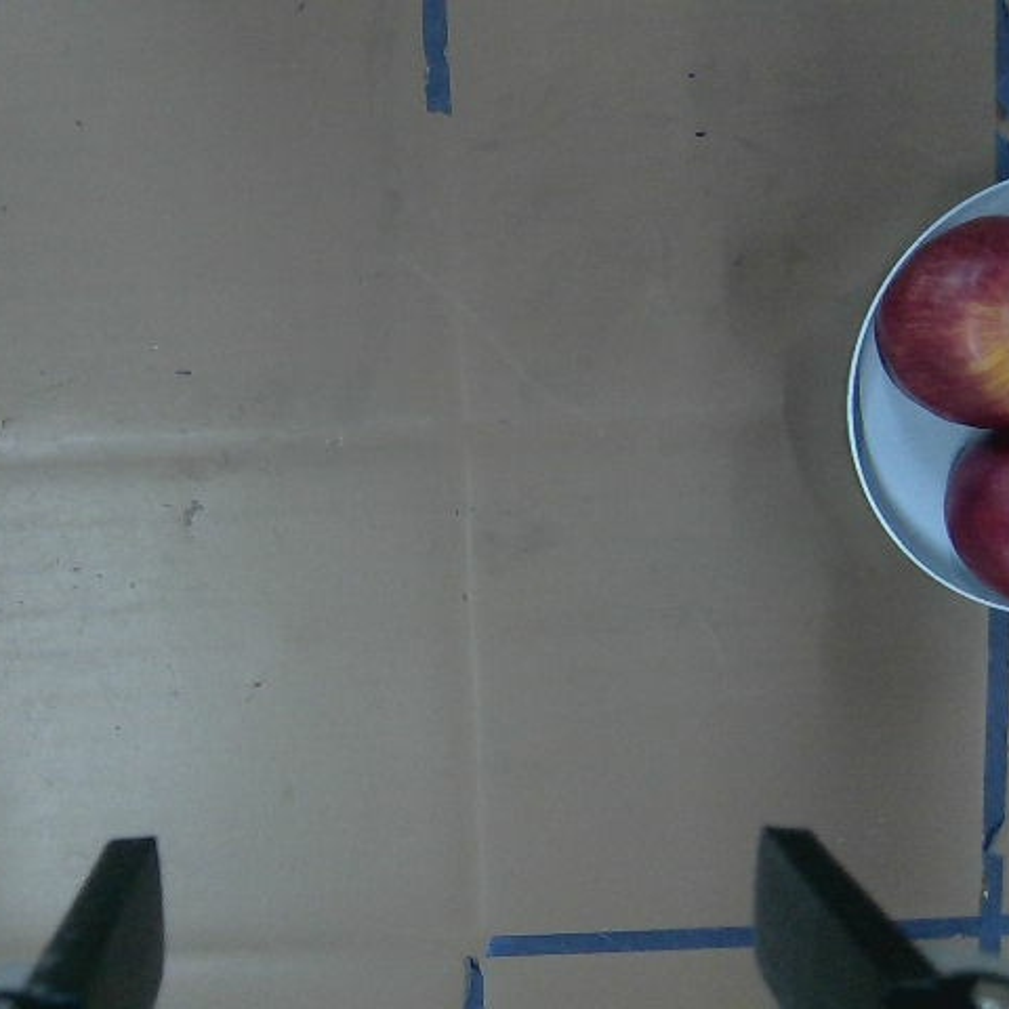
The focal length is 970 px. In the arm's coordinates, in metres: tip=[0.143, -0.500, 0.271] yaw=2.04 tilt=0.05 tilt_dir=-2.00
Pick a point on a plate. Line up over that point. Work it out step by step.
Plate: at (907, 450)
Where the gripper would land: (430, 605)
Error right in the picture ≈ 0.199 m
Error up in the picture ≈ 0.065 m
Picture right, in the arm's axes = (cos(yaw), sin(yaw)) = (cos(2.04), sin(2.04)) = (-0.452, 0.892)
Picture up, in the arm's axes = (-sin(yaw), cos(yaw)) = (-0.892, -0.452)
Move = error right × picture right + error up × picture up = 0.199 × (-0.452, 0.892) + 0.065 × (-0.892, -0.452) = (-0.148, 0.148) m
Goal = tip + move = (0.143, -0.500) + (-0.148, 0.148) = (-0.005, -0.352) m
Length of the move = √((-0.148)² + 0.148²) = 0.209 m
Lined up already (within 0.02 m)? 0.209 ≥ 0.02, so no
